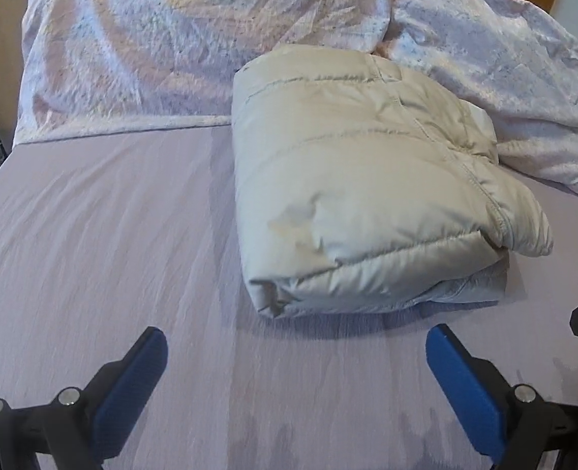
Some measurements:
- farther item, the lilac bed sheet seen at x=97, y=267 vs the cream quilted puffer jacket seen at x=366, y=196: the lilac bed sheet
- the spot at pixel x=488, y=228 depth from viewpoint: 0.190m
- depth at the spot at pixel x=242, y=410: 0.199m
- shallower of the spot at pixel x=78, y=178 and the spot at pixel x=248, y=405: the spot at pixel x=248, y=405
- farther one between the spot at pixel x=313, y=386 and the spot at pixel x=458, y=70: the spot at pixel x=458, y=70
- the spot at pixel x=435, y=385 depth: 0.223m
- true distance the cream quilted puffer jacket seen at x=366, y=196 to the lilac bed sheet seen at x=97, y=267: 0.244m
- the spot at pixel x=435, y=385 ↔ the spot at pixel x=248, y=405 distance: 0.155m
